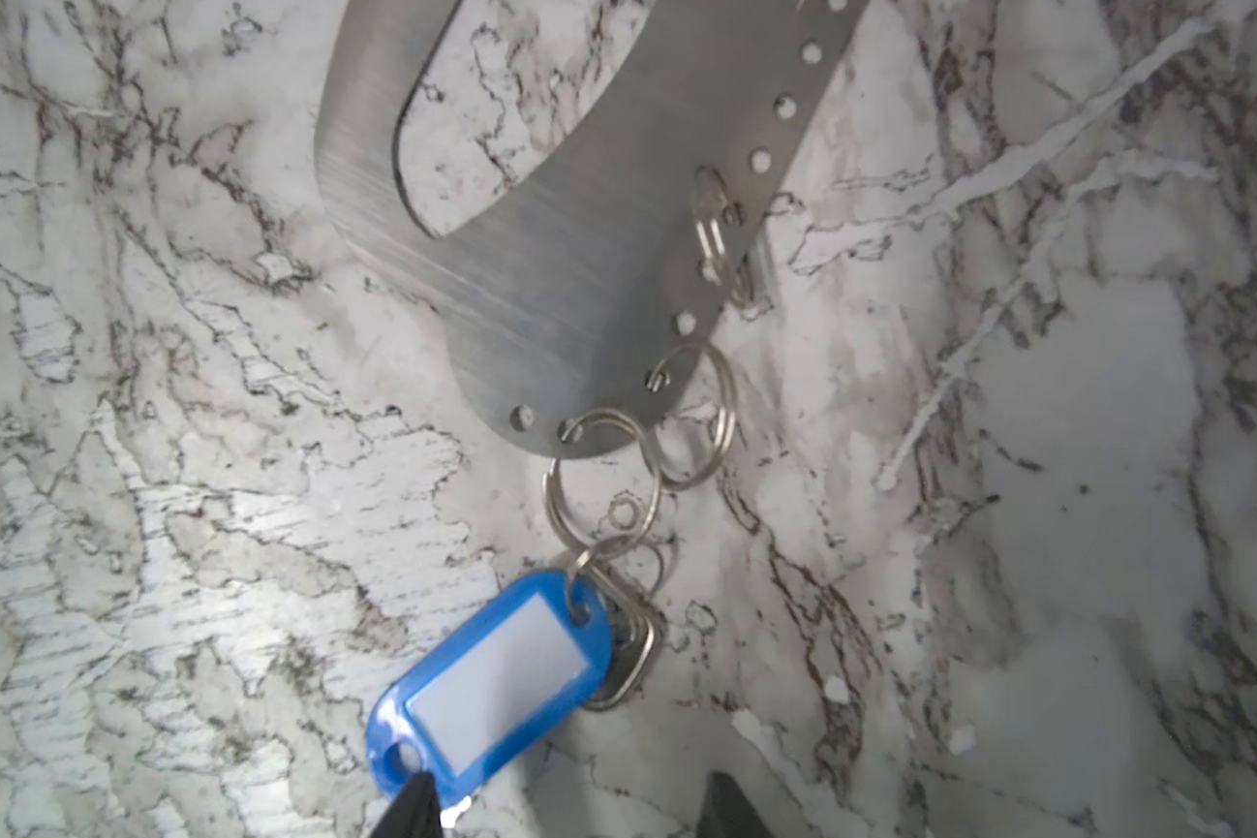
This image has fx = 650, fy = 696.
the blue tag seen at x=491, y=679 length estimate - 4.8 cm
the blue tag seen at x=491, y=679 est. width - 2.2 cm
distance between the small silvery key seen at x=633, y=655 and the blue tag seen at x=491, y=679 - 2.5 cm
